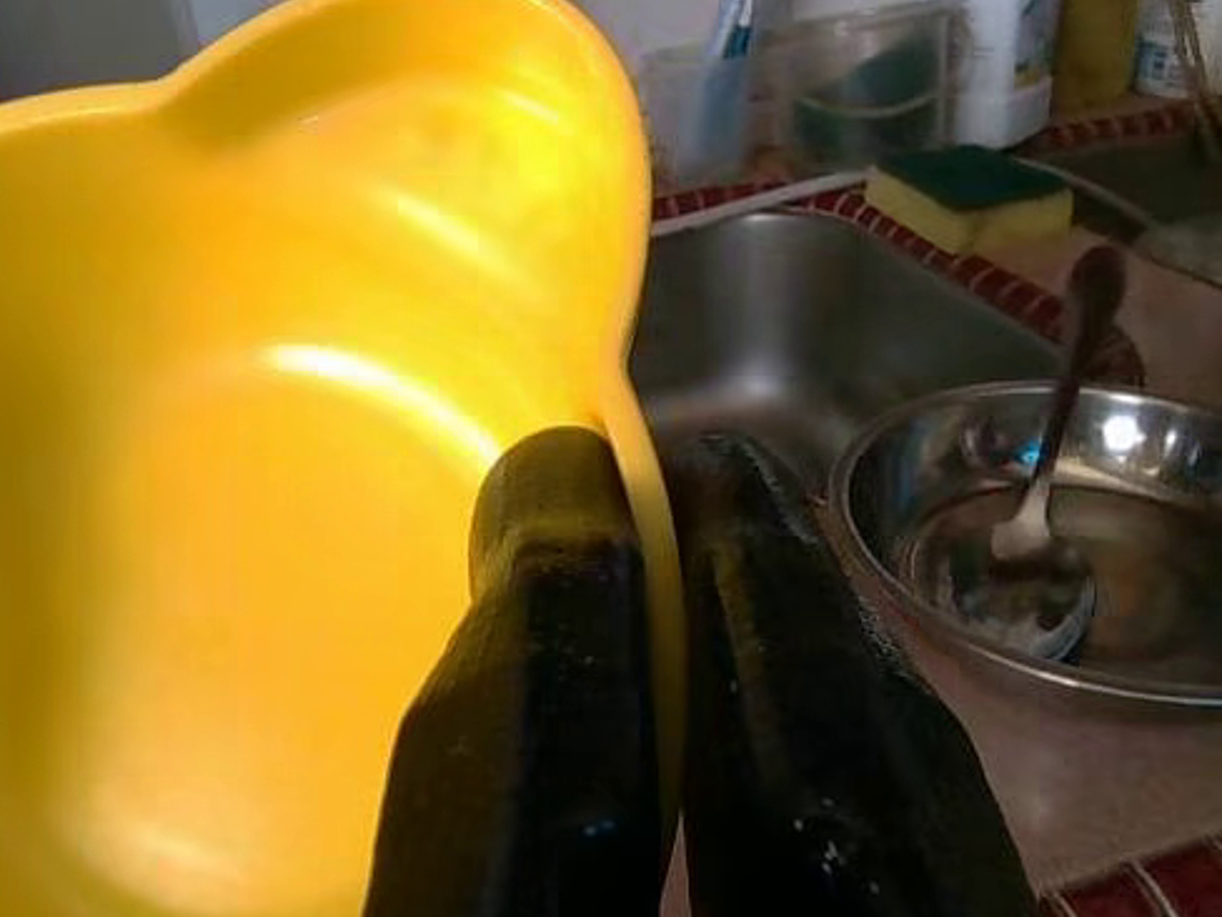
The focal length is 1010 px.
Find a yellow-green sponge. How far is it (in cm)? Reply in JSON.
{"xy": [967, 196], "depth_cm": 52.4}
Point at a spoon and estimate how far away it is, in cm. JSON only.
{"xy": [1022, 580], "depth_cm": 30.5}
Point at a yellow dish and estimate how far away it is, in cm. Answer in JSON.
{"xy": [148, 377], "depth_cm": 13.6}
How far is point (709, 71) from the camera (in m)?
0.619
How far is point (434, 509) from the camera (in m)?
0.134
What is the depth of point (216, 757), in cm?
12.5
